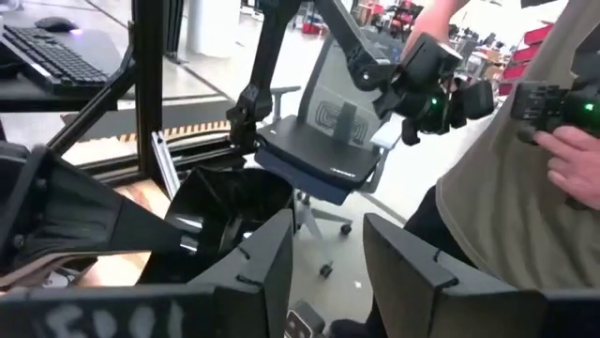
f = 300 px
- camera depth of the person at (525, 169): 0.59 m
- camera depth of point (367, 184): 1.51 m
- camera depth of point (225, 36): 3.88 m
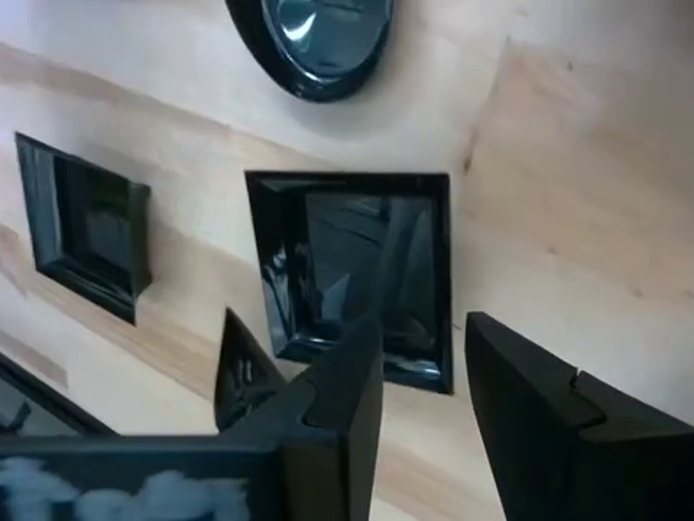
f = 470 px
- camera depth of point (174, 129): 0.17 m
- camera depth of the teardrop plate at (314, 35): 0.13 m
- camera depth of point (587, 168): 0.11 m
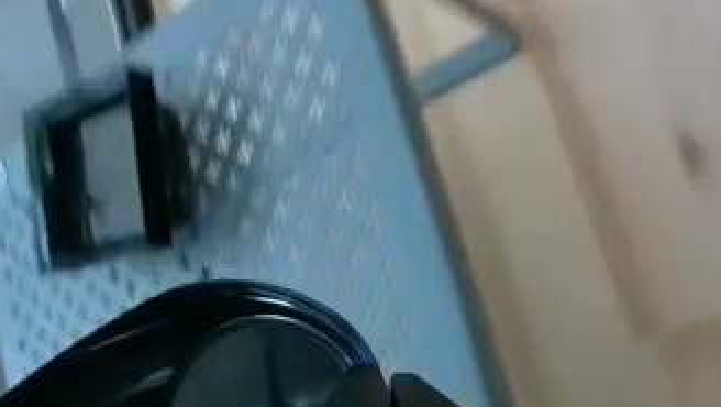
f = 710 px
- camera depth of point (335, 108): 0.22 m
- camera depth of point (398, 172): 0.21 m
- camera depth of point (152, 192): 0.24 m
